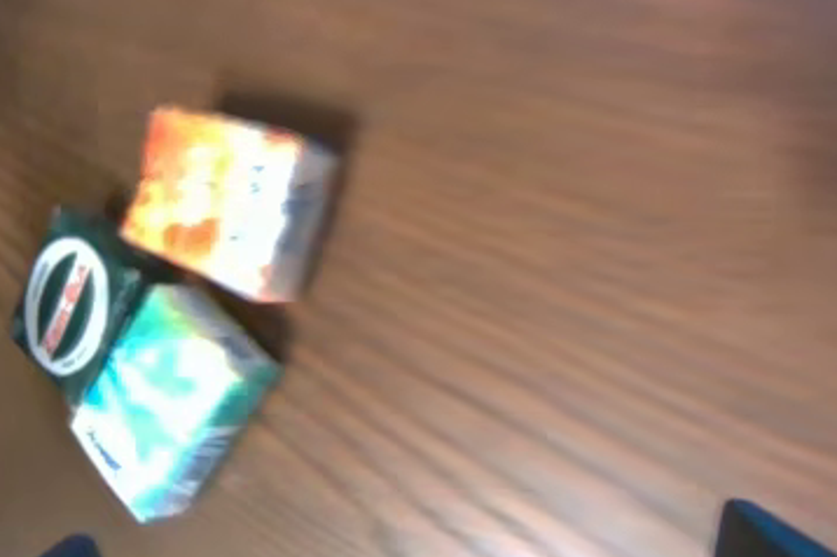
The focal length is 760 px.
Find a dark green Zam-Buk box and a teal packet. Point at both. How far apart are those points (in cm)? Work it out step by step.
Dark green Zam-Buk box: at (82, 291), depth ≈ 30.1 cm
Teal packet: at (188, 377), depth ≈ 26.4 cm
Offset across the image ≈ 6.0 cm
Depth offset = 30.1 − 26.4 = 3.7 cm
Straight-line distance = √(offset across the image² + depth offset²) = √(6.0² + 3.7²) = 7.0 cm
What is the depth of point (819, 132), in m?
0.190
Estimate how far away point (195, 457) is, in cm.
27.2
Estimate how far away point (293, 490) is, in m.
0.272
